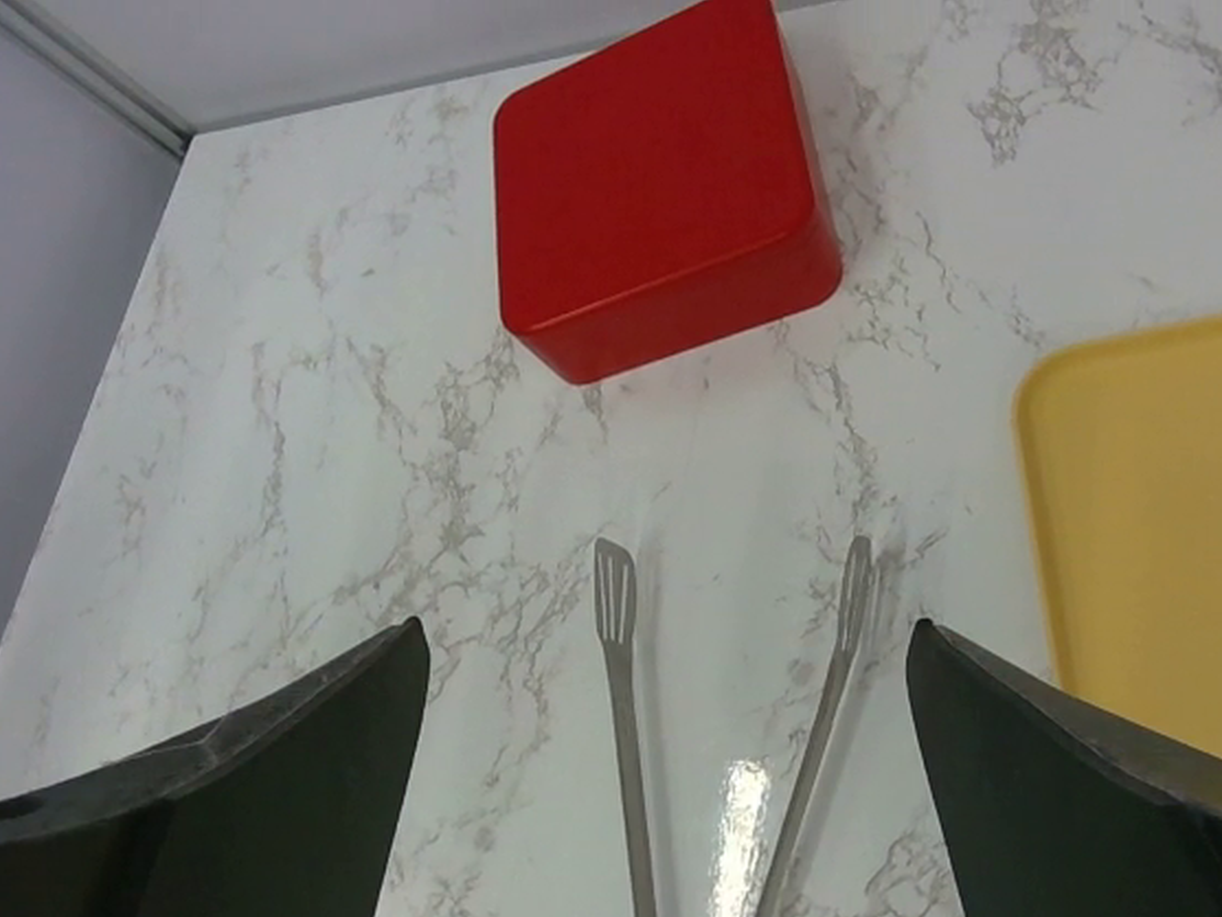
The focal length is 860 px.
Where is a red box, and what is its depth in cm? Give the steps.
Position in the image: (665, 227)
Endpoints: (499, 241), (808, 136)
Apparent size = sqrt((808 - 499)^2 + (241 - 136)^2) = 326 px
Physical size: about 18.4 cm
Depth = focal length * physical size / apparent size = 860 * 18.4 / 326 = 48.5 cm
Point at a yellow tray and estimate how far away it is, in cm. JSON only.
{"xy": [1201, 457], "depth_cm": 37.2}
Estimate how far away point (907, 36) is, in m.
0.508
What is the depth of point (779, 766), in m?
0.408
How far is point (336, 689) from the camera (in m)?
0.112
